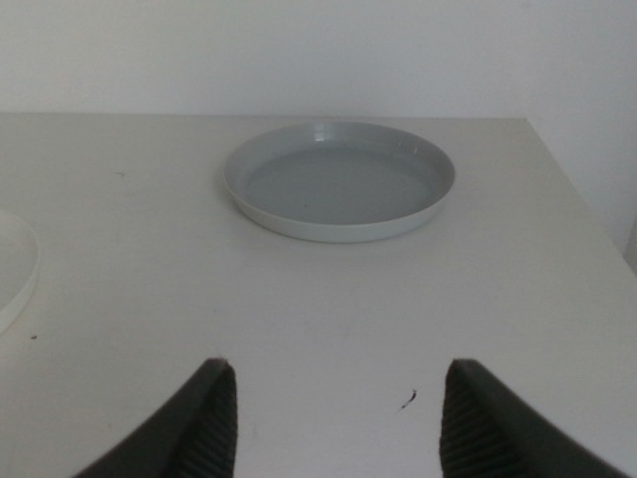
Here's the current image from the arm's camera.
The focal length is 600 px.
Input: The surface at (x=390, y=387) and the surface at (x=133, y=108): which one is nearer to the camera?
Output: the surface at (x=390, y=387)
Input: Is the surface at (x=323, y=59) less than 1000 millimeters out from the lens?
Output: yes
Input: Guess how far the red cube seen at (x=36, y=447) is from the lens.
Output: I can't see the red cube here.
Input: Locate a grey-blue bowl with one point.
Output: (x=339, y=179)
